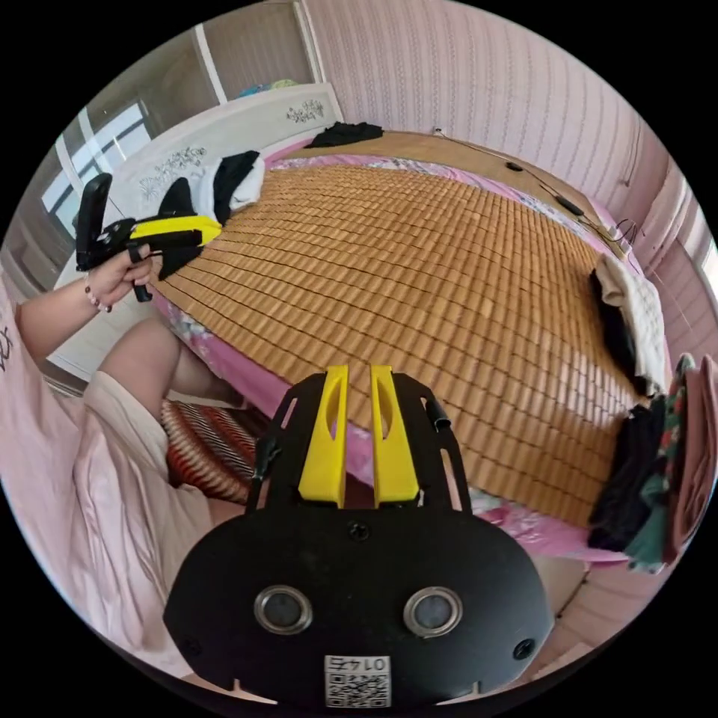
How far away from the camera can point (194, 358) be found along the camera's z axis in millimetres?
504

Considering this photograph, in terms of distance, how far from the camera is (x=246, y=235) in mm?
471

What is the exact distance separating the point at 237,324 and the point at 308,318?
141mm

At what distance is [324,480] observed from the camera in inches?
2.40

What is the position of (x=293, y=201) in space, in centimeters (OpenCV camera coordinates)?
(-20.9, -51.3, 51.7)

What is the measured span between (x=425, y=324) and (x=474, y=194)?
0.562 meters

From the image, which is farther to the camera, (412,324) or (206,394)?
(206,394)

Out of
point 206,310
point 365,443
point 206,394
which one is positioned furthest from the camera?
point 206,394

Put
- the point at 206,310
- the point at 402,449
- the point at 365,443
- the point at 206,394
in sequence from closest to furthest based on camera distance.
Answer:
the point at 402,449 < the point at 365,443 < the point at 206,310 < the point at 206,394

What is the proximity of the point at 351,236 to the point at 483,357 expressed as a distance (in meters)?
0.356

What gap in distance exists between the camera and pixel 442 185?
0.493 m

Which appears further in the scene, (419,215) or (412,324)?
(419,215)

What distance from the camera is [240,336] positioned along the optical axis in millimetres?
328

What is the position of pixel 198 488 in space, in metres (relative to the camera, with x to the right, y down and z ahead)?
(-0.266, 0.199, 0.249)

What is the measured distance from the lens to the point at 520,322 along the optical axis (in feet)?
0.951

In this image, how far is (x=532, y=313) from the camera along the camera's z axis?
29.4 centimetres

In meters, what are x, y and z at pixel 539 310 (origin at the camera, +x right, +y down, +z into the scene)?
(0.331, -0.104, 0.296)

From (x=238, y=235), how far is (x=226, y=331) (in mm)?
356

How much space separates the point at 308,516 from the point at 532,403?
0.327 m

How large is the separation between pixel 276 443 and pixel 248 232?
64.1cm

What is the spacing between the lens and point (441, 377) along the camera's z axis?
0.894ft

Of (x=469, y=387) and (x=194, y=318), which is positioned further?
(x=194, y=318)

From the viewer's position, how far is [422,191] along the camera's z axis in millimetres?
479
